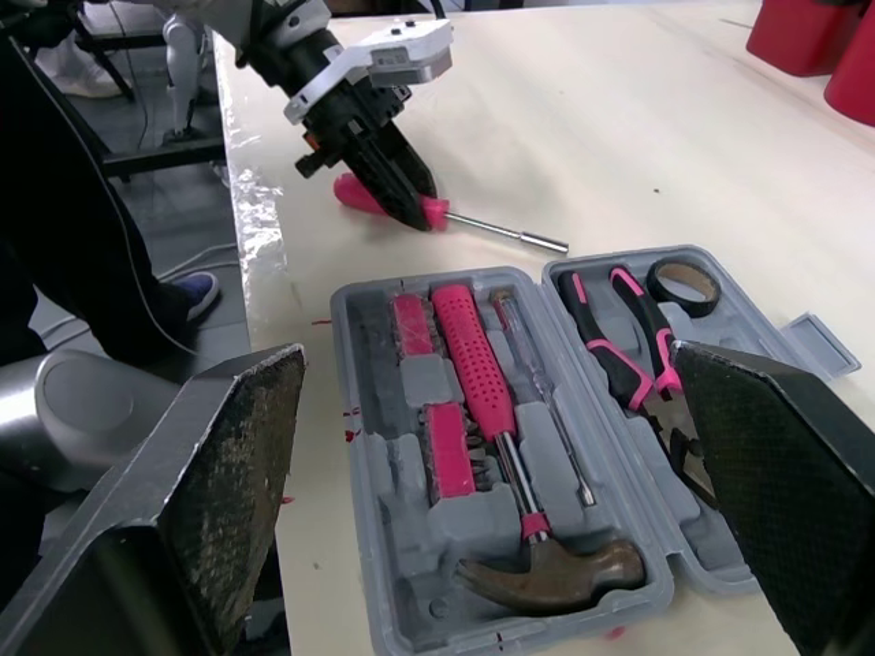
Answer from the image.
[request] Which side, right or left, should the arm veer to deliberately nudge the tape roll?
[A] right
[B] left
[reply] A
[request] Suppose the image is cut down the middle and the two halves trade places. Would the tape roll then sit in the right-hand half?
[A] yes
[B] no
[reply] B
